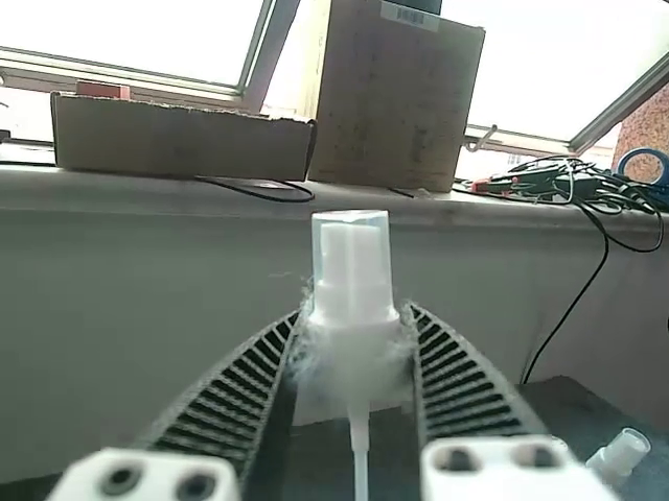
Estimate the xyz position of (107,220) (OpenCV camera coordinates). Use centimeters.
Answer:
(-22.2, -2.7, 46.3)

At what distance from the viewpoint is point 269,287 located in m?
0.551

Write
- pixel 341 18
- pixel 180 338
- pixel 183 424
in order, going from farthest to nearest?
pixel 341 18, pixel 180 338, pixel 183 424

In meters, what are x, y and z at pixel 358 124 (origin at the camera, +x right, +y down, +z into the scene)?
(0.030, -0.161, 0.611)

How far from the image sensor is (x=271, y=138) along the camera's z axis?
512 millimetres

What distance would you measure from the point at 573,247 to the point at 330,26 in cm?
51.7

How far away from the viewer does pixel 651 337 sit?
0.931 meters

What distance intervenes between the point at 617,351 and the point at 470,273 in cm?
42.3

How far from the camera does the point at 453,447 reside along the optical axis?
76 mm

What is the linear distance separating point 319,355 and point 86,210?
0.413m

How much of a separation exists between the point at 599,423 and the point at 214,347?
0.555m

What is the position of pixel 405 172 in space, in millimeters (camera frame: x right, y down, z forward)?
(98, -106, 659)

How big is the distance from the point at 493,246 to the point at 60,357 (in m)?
0.564

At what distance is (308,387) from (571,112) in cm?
164.7

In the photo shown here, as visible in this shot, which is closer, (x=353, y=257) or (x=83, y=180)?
(x=353, y=257)

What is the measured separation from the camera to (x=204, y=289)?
0.519m

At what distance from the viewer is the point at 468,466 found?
0.072 metres

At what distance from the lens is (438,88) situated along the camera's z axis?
0.643 meters

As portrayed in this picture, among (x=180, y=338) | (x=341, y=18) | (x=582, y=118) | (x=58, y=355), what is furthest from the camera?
(x=582, y=118)

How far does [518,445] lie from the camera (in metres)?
0.076

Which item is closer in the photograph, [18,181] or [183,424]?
[183,424]

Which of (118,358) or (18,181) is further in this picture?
(118,358)

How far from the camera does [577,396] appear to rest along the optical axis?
764mm
